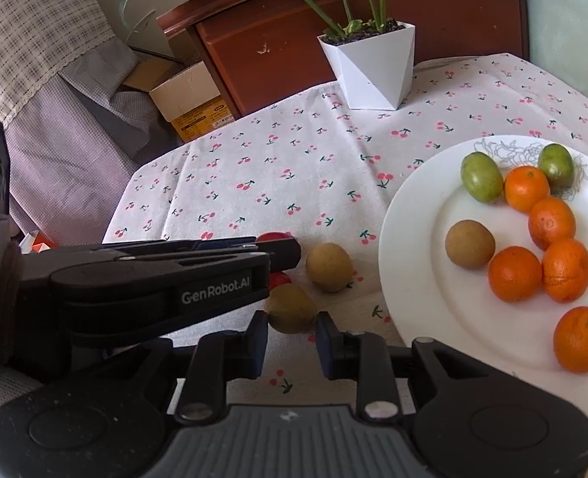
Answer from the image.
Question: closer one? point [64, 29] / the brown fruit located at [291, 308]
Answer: The brown fruit located at [291, 308]

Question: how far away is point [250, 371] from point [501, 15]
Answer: Around 0.490 m

